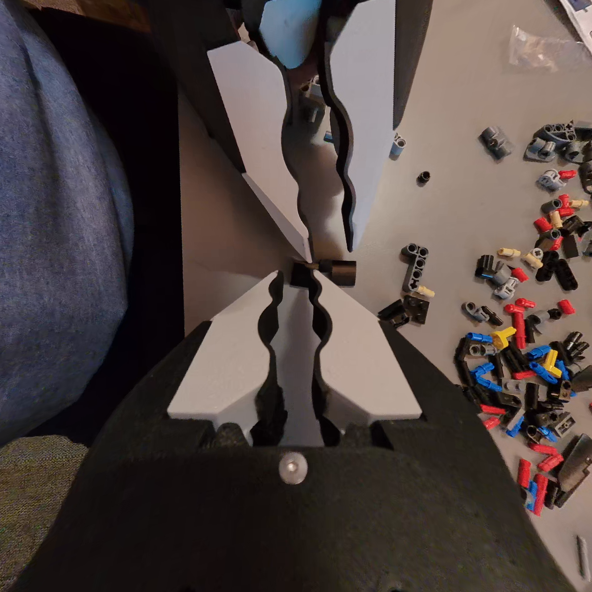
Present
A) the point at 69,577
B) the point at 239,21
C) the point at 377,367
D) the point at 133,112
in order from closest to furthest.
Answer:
1. the point at 69,577
2. the point at 377,367
3. the point at 239,21
4. the point at 133,112

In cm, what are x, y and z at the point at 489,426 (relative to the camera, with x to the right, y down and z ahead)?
(12.4, 8.3, 15.9)

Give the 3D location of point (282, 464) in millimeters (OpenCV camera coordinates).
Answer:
(-3, 34, 50)

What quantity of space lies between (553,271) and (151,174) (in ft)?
1.122

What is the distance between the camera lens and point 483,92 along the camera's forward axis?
7.46 inches

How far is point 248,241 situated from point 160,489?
0.141 metres

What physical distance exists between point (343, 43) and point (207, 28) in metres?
0.048

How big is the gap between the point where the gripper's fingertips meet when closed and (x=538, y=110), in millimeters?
228

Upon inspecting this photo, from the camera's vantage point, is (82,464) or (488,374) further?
(488,374)

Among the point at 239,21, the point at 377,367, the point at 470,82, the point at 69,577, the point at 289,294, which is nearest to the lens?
the point at 69,577

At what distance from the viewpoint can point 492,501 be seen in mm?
48

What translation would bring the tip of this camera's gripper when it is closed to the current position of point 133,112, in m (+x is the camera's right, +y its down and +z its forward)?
(-0.162, -0.167, 0.093)

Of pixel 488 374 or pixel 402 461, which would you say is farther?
pixel 488 374

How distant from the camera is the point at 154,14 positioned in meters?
0.081

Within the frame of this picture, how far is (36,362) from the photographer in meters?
0.130

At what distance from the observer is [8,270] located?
11.9cm

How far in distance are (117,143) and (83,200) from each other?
11.2cm

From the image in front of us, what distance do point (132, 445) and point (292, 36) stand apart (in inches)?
6.06

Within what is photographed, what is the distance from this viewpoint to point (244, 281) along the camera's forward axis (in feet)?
0.536

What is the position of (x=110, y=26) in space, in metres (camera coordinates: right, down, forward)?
(-0.203, -0.295, 0.272)

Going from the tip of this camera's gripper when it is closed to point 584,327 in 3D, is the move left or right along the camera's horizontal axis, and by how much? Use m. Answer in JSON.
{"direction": "right", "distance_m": 0.202}

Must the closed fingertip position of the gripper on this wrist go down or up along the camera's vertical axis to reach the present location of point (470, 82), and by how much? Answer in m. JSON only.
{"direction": "up", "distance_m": 0.148}

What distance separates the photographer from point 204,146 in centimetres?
17.1

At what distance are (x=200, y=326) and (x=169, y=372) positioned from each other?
0.070ft

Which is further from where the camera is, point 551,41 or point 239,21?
point 551,41

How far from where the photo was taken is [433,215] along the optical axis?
0.177 metres

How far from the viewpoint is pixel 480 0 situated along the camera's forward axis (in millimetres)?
198
